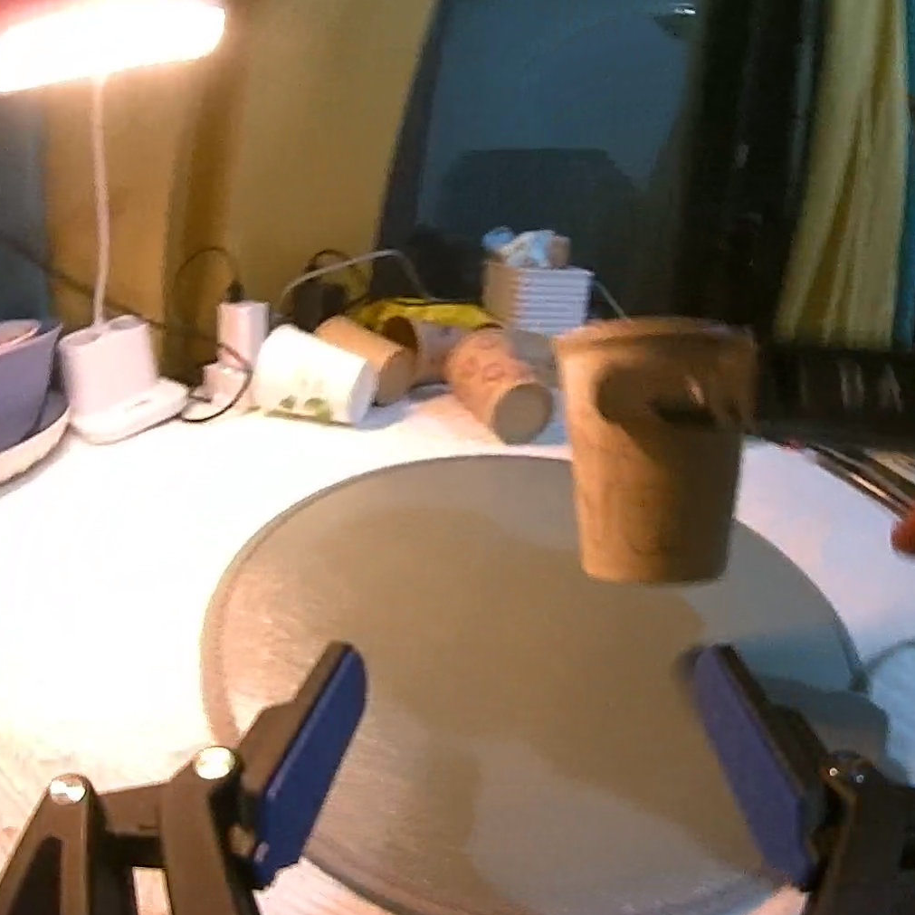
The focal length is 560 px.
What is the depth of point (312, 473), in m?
0.34
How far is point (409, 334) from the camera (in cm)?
47.5
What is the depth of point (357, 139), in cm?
42.8
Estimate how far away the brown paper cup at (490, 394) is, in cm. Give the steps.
Actual size: about 5.7 cm
Opposite edges: (469, 410), (529, 365)
Size in pixels = sqrt((529 - 469)^2 + (410 - 365)^2) = 75 px
Depth = focal length * actual size / size in pixels = 560 * 5.7 / 75 = 42.6 cm
